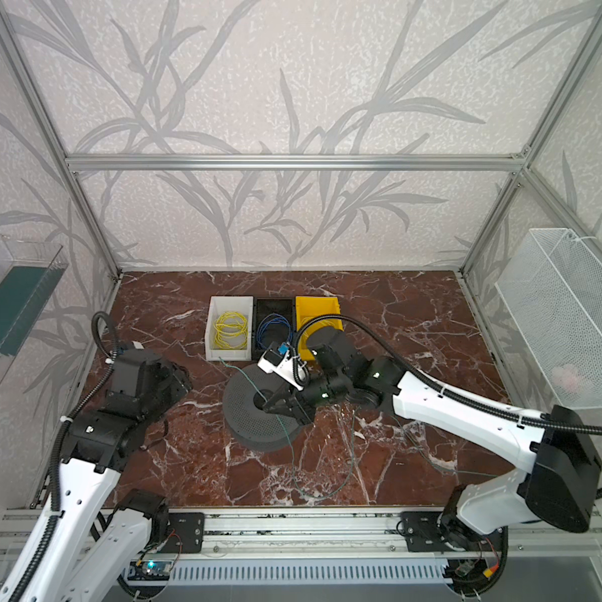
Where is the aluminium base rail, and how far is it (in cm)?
(229, 534), 76.5 cm
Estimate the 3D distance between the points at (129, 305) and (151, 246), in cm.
20.5
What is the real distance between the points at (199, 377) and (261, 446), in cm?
25.0
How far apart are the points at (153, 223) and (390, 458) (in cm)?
92.6
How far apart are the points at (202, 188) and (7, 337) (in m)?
0.625
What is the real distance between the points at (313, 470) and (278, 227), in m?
0.697
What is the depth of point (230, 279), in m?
1.218
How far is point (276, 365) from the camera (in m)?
0.660
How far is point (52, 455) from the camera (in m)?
0.466
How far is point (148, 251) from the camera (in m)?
1.217
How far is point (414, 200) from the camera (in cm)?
108.8
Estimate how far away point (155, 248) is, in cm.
121.2
